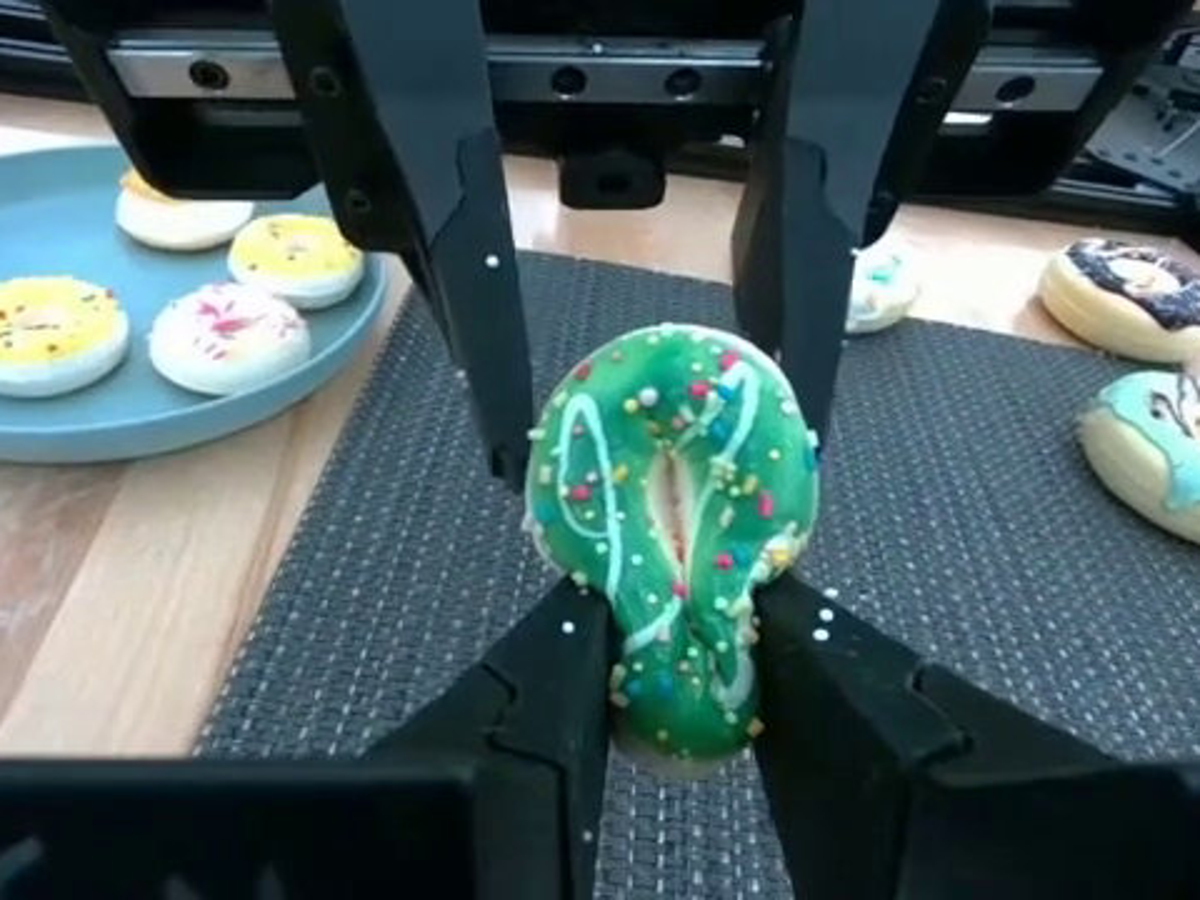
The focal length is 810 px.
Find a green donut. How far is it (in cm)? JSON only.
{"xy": [673, 486], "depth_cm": 9.3}
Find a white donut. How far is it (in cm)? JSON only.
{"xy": [228, 338], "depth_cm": 25.4}
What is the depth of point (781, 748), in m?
0.09
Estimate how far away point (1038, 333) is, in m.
0.38
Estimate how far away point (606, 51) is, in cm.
13.2
